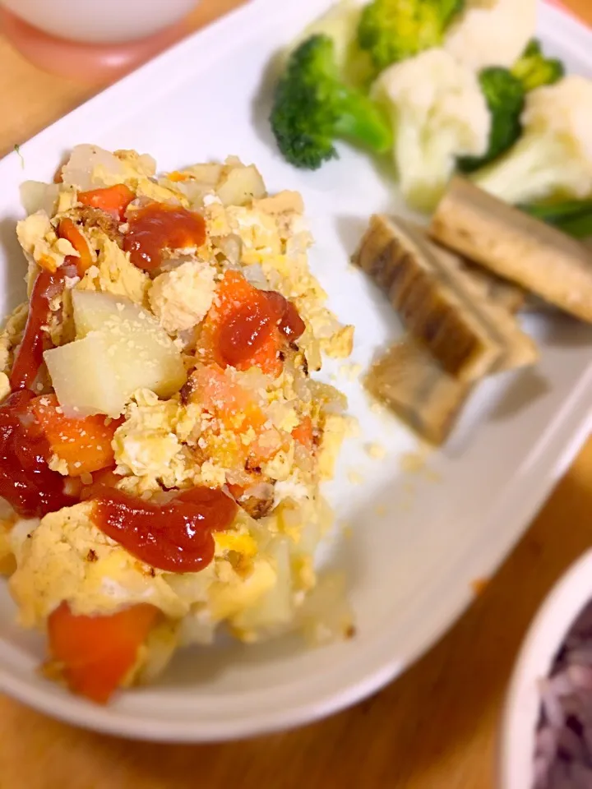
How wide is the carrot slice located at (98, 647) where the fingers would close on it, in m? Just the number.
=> 0.023
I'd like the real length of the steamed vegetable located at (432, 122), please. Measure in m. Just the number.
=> 0.045
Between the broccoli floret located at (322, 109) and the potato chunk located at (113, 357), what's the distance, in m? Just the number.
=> 0.098
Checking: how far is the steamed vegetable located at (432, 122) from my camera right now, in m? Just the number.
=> 0.293
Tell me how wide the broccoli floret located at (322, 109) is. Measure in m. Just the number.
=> 0.035
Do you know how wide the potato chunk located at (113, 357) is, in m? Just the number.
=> 0.027
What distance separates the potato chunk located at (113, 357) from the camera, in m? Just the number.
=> 0.234
